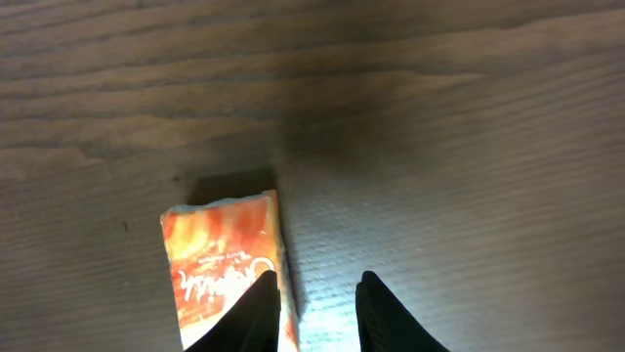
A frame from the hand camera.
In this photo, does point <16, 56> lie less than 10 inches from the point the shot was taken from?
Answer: Yep
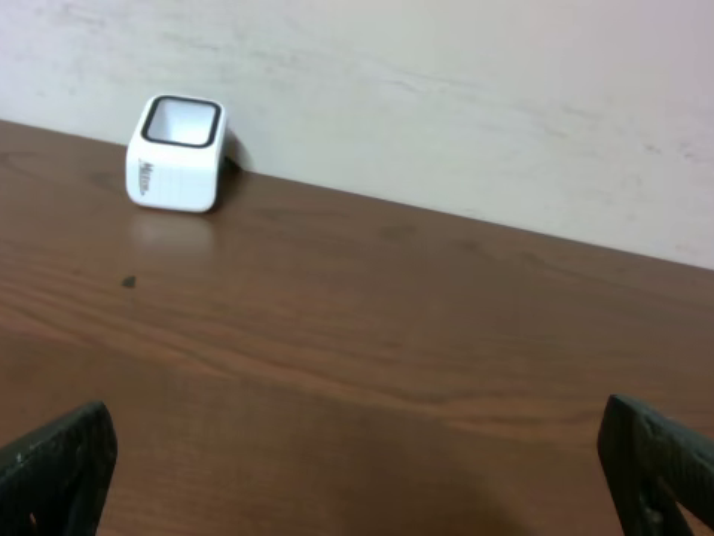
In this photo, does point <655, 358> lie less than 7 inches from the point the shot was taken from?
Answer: Nope
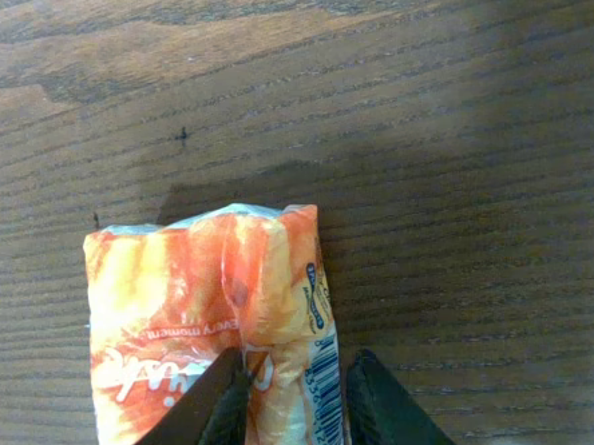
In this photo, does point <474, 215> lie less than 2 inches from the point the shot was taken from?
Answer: Nope
